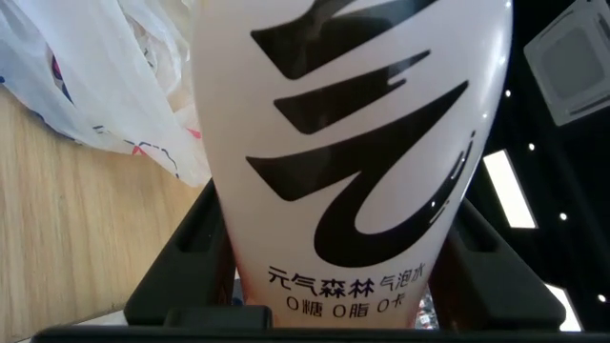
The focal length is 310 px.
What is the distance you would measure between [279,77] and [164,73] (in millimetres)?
299

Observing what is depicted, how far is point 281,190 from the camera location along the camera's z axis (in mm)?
63

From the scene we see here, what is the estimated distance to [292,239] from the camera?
6.9 cm

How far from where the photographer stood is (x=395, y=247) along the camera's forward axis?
7.0 centimetres

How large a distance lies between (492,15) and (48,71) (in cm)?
18.4

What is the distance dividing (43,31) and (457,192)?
0.182 meters

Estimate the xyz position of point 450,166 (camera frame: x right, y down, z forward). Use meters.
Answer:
(0.029, -0.001, 0.062)

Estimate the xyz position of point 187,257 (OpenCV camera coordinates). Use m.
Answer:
(-0.029, 0.022, 0.079)

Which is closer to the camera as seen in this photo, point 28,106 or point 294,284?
point 294,284

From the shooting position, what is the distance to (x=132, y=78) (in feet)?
0.570

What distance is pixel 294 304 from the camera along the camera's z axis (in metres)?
0.080

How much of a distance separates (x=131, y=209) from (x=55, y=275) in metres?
0.074

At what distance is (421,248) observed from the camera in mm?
73

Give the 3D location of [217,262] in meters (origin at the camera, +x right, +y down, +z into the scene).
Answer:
(-0.021, 0.023, 0.079)

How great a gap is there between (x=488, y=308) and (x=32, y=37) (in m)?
0.200

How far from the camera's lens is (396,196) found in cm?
6.3

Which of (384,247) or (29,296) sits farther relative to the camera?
(29,296)

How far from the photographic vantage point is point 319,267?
7.2 centimetres

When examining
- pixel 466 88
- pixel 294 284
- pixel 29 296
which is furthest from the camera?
pixel 29 296

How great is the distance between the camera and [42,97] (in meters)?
0.154

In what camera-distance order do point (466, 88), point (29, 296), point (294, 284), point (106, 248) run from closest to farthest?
point (466, 88)
point (294, 284)
point (29, 296)
point (106, 248)

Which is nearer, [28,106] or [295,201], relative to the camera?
[295,201]

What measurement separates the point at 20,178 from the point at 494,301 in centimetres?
19.4
